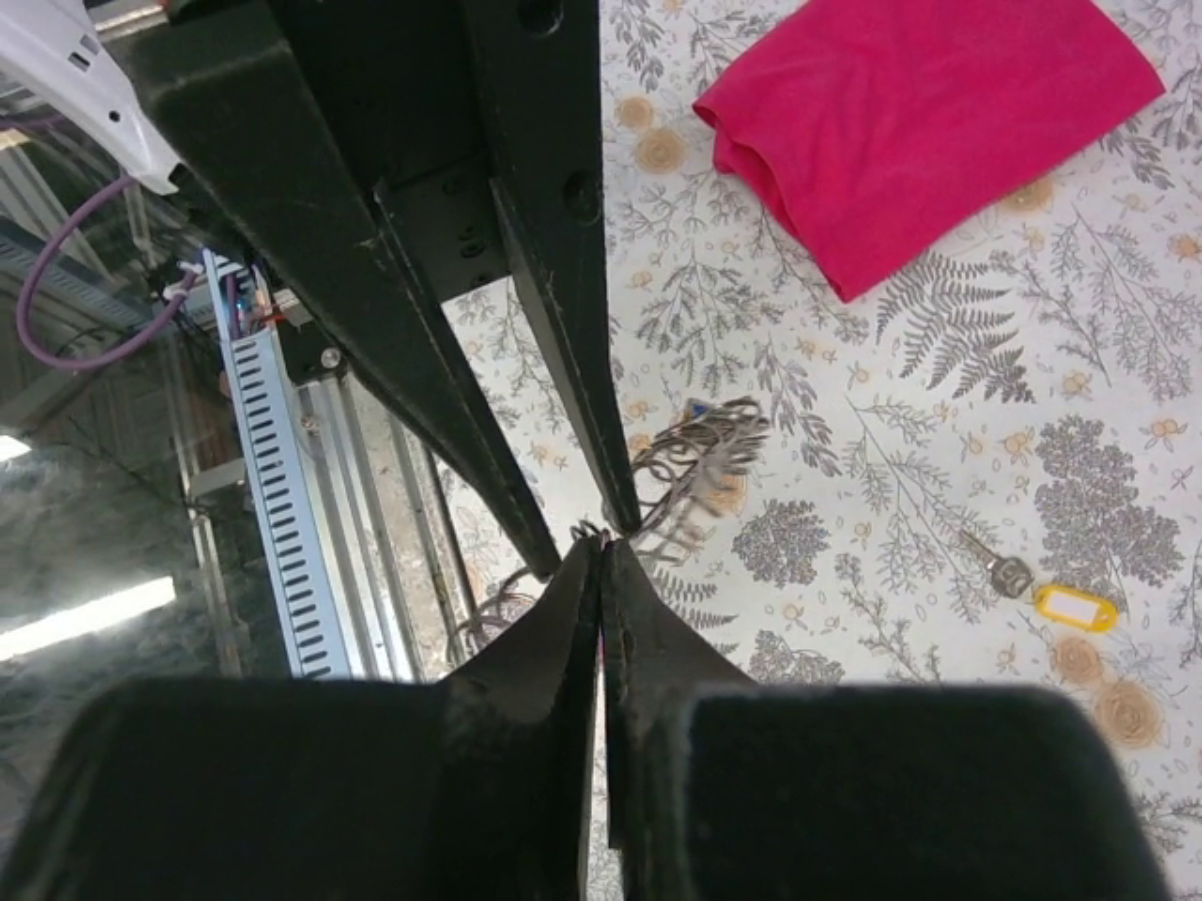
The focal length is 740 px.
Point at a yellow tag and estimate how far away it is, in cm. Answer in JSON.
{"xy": [1065, 605], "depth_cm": 45.9}
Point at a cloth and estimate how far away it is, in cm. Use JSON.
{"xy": [878, 121], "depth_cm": 52.5}
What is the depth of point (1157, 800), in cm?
43.6
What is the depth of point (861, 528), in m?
0.486
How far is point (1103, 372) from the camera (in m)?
0.494
